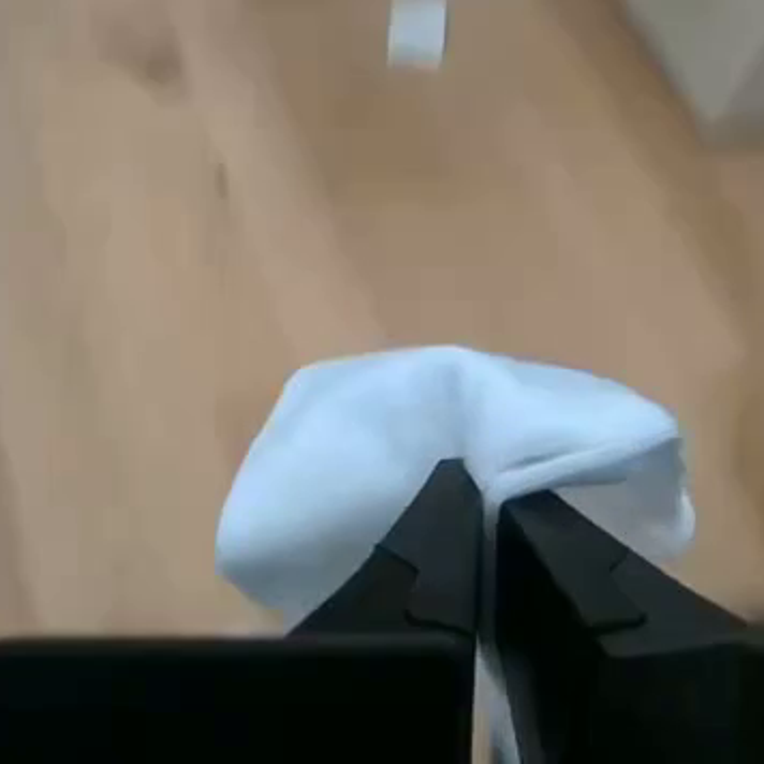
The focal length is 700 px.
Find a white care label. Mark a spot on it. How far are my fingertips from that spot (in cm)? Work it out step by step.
Where the fingertips would meet: pixel (487, 496), depth ≈ 10.9 cm
White care label: pixel (423, 56), depth ≈ 44.0 cm
Ahead = object depth − fingertip depth = 44.0 − 10.9 = 33.1 cm
Right of the fingertips ≈ -0.8 cm
Down from the fingertips ≈ -22.2 cm
Distance = √(ahead² + right² + down²) = √(33.1² + (-0.8)² + (-22.2)²) = 39.9 cm
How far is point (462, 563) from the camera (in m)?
0.071
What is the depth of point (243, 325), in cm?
36.2
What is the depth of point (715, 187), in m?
0.420
